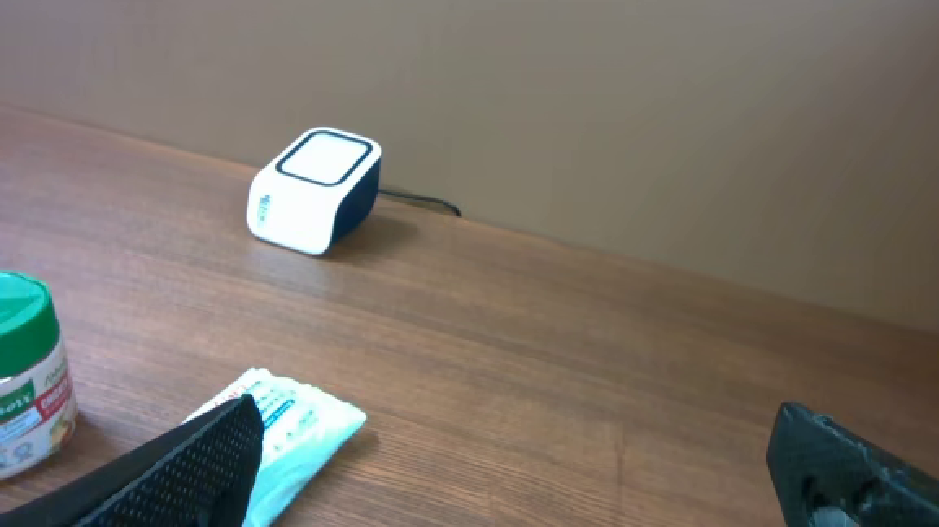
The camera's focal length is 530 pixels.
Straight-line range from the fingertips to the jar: 27 cm.
